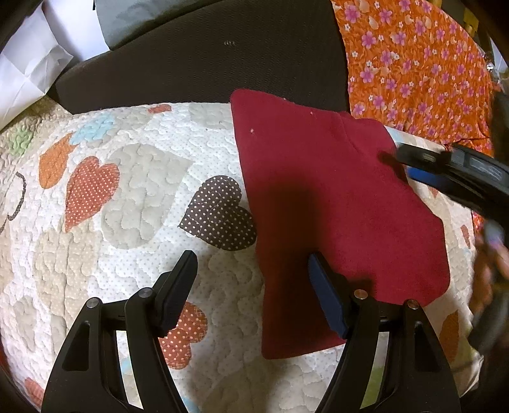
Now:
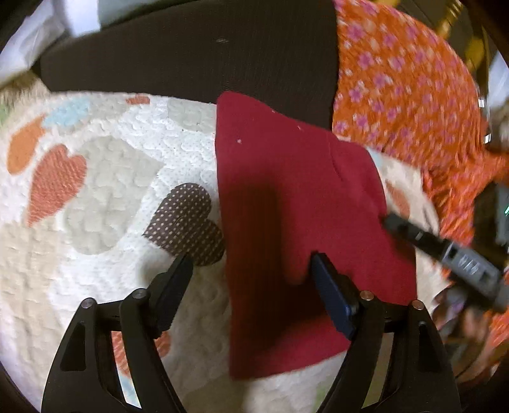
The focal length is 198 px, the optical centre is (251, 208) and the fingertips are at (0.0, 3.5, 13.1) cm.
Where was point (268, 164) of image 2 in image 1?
[285, 154]
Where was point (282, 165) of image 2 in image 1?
[300, 153]
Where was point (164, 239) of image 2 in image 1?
[199, 228]
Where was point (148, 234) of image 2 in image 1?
[183, 225]
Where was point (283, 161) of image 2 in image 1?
[300, 150]
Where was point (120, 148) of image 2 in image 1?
[149, 152]
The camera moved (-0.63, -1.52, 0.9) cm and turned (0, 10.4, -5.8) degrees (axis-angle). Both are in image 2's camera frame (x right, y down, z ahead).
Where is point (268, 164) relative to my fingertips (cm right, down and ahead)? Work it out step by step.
In image 1: (285, 154)
Lens distortion: too large to triangulate
Estimated depth ≈ 15.7 cm
Right of the camera = (x − centre x) × depth / focal length = (268 − 251) × 15.7 / 198 = 1.3 cm
Down from the camera = (y − centre y) × depth / focal length = (164 − 208) × 15.7 / 198 = -3.5 cm
Offset = (right, down, depth) − fingertips = (1.3, -3.5, 15.7) − (0.0, 3.5, 13.1) = (1.3, -7.0, 2.6) cm
Between the fingers? no
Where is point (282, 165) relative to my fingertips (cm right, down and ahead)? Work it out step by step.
In image 1: (300, 153)
Lens distortion: too large to triangulate
Estimated depth ≈ 15.8 cm
Right of the camera ≈ 2.5 cm
Down from the camera ≈ -3.6 cm
Offset = (right, down, depth) − fingertips = (2.5, -3.6, 15.8) − (0.0, 3.5, 13.1) = (2.5, -7.1, 2.7) cm
Between the fingers? no
